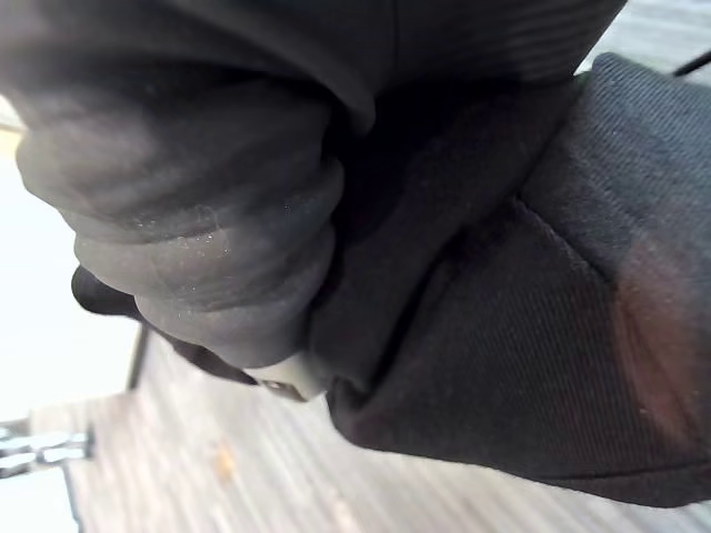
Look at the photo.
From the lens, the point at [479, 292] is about 2.5 in away.
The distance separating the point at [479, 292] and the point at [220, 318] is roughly 2.0 in.
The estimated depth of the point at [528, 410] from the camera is 2.6 in.
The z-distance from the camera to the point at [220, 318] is 2.5 in.
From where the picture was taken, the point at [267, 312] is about 2.5 in away.
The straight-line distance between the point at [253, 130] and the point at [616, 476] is 3.7 in.
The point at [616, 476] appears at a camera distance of 2.6 in.
